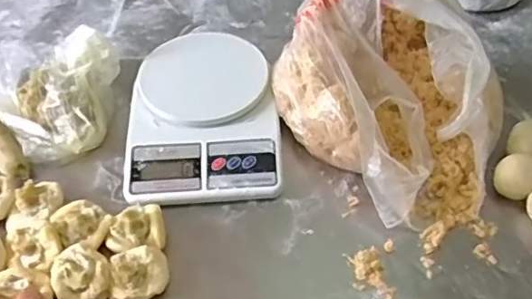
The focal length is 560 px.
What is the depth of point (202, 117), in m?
0.56
